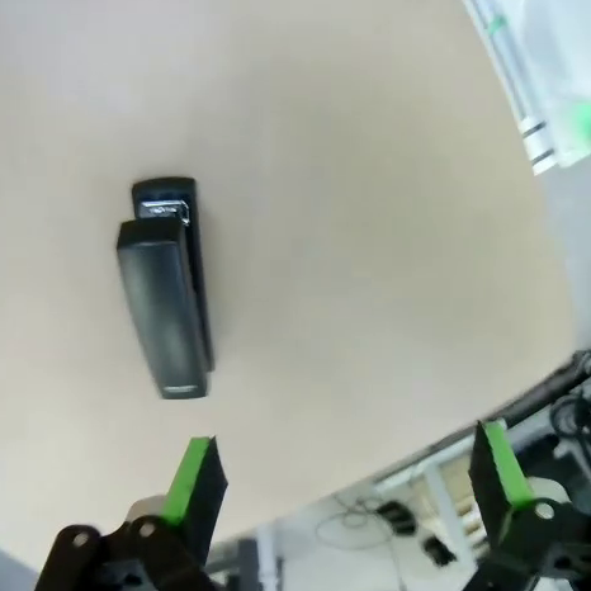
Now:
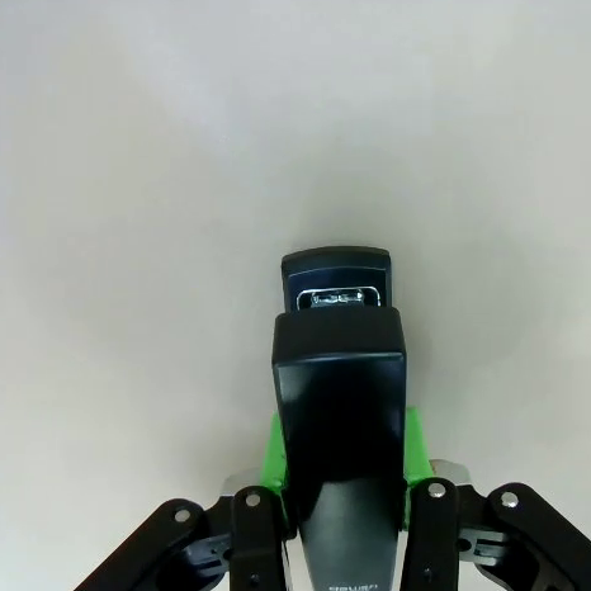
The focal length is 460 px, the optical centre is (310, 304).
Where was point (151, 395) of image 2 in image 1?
[55, 288]
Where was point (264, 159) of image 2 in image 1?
[102, 139]
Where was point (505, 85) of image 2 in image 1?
[252, 73]
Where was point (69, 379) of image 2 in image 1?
[4, 287]
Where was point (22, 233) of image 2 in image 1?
out of view
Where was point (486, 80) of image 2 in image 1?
[238, 71]
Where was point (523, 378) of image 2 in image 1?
[286, 260]
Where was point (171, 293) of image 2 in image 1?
[59, 225]
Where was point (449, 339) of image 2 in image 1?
[229, 237]
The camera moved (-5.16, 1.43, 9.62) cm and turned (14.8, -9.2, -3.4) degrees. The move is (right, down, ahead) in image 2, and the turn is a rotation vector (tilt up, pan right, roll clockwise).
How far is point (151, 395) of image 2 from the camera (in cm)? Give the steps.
Same point in image 1: (55, 288)
Lens distortion: too large to triangulate
Depth ≈ 16.2 cm
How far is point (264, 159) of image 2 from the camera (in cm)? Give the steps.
Same point in image 1: (102, 139)
Lens distortion: too large to triangulate
Depth ≈ 13.8 cm
